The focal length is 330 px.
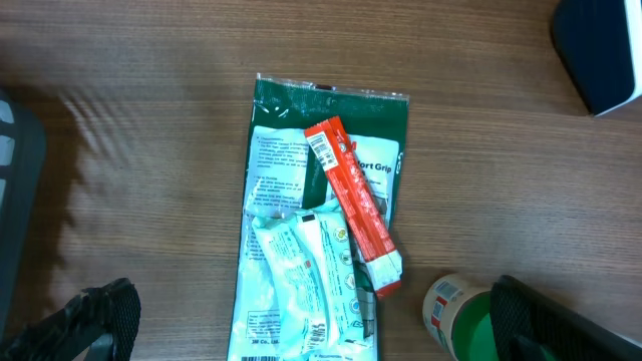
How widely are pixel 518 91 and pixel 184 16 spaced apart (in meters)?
0.325

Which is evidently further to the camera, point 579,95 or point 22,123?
point 579,95

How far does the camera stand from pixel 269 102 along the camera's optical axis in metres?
0.288

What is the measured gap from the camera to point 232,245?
0.291 m

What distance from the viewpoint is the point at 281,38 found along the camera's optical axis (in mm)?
301

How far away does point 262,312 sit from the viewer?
27.0 cm

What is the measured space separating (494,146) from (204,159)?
273mm

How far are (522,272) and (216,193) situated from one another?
0.298m

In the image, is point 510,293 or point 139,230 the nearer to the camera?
point 510,293

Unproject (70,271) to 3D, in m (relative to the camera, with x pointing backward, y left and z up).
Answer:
(-0.282, 0.220, -0.079)

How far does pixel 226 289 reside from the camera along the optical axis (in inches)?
11.39

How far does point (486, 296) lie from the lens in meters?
0.238

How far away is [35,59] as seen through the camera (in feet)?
0.940

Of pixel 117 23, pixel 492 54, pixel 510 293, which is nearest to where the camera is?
pixel 510 293

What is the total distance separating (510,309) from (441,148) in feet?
0.793

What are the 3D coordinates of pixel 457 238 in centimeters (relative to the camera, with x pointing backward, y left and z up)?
(-30.6, -12.8, -5.4)

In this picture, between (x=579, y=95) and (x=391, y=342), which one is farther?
(x=579, y=95)

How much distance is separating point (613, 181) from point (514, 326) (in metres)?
0.339

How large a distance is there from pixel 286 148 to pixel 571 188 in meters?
0.280

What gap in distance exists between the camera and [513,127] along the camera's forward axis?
31.4 centimetres

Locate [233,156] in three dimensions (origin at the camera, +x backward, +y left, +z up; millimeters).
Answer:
(-294, 80, 22)

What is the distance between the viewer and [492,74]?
0.315 metres

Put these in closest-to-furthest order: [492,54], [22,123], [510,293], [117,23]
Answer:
1. [510,293]
2. [22,123]
3. [117,23]
4. [492,54]
